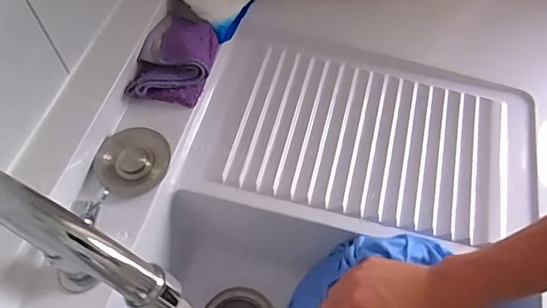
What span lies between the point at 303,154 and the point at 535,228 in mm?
278

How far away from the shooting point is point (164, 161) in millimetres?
577

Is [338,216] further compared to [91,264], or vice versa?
[338,216]

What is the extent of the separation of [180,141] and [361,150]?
0.231m

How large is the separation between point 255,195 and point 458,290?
253 mm

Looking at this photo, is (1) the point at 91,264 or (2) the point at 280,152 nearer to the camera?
(1) the point at 91,264

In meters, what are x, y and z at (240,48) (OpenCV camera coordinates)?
(-0.046, -0.151, 0.649)

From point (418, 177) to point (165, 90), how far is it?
0.348 m

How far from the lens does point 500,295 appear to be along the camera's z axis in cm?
40.0

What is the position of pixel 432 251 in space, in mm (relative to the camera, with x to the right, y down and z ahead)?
(166, 99, 490)

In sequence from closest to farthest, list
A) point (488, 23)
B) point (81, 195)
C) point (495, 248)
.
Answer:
point (495, 248) → point (81, 195) → point (488, 23)

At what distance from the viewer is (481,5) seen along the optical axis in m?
0.957

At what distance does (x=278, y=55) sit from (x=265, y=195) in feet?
0.687

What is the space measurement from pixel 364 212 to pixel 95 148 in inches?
12.93

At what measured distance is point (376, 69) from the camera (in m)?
0.650

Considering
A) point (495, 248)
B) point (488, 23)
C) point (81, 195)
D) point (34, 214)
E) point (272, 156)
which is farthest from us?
point (488, 23)

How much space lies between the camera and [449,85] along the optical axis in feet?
2.083

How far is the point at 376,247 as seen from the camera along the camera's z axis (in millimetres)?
474

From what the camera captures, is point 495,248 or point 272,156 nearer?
point 495,248

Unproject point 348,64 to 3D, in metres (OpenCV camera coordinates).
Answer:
(0.108, -0.129, 0.649)

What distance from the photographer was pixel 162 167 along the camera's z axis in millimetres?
575

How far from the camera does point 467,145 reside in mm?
630

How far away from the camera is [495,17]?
3.221 feet
